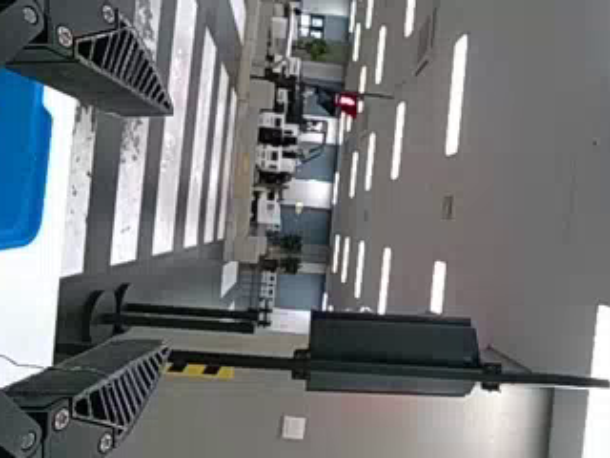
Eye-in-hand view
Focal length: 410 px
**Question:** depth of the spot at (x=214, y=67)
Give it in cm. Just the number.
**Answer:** 457.6

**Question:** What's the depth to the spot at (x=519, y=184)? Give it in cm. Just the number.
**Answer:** 301.1

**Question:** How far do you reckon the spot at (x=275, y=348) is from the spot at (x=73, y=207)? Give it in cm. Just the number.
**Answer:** 145.0

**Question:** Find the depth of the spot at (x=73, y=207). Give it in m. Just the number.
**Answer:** 1.993

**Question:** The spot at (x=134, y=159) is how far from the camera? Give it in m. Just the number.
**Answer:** 2.668

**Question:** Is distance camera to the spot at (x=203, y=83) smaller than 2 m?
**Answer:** no

